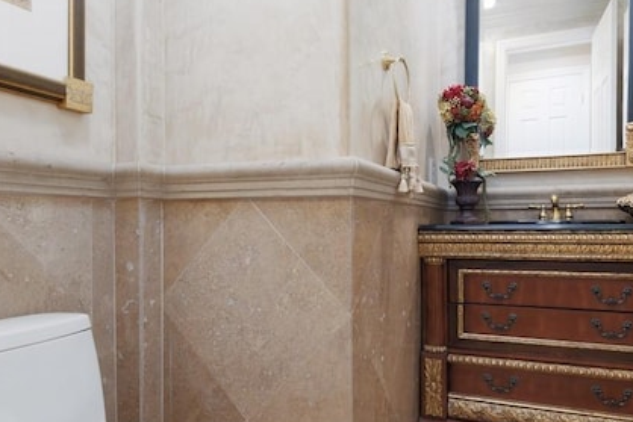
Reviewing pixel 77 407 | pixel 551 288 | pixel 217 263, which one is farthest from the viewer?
pixel 551 288

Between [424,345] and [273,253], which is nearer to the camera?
[273,253]

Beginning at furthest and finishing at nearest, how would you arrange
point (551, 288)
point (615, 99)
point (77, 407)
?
point (615, 99), point (551, 288), point (77, 407)

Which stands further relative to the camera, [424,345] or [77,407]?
[424,345]

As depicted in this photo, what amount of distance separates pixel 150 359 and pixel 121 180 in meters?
0.55

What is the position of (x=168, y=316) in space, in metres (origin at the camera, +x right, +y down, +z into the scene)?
(-0.45, 0.33, 1.52)

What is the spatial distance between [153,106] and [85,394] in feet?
2.76

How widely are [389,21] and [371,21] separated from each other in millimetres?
205

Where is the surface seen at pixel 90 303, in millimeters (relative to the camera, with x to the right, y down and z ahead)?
(-655, 270, 1450)

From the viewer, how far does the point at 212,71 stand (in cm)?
149

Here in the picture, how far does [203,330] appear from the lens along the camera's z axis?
4.80 ft

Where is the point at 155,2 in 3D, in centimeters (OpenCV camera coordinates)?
(-49, -64, 156)

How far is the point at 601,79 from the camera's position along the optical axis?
6.86 feet

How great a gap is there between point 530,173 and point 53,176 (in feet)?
6.26

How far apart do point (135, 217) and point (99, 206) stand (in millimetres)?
108

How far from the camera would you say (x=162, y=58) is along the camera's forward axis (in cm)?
157

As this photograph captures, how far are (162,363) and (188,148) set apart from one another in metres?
0.67

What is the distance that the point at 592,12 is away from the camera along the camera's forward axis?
2131 mm

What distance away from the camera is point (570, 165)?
2142mm

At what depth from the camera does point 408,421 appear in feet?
5.74

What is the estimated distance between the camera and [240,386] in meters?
1.40

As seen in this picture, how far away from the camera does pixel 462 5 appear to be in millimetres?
2360

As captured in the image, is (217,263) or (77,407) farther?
(217,263)
